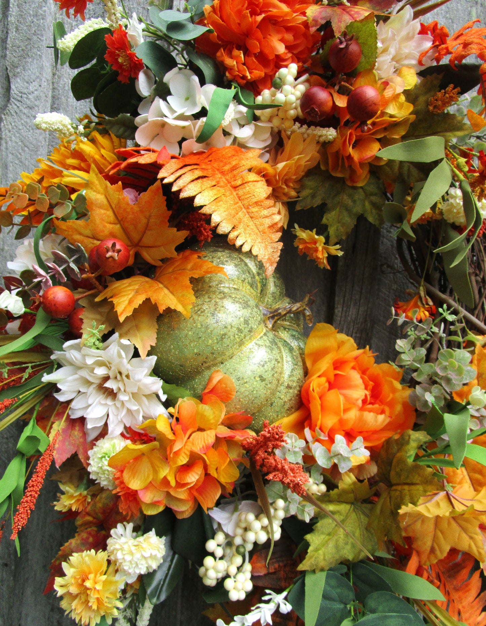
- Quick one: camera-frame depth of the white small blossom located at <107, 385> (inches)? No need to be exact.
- 16 in
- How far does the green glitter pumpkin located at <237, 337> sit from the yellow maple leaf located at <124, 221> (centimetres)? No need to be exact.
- 13 cm
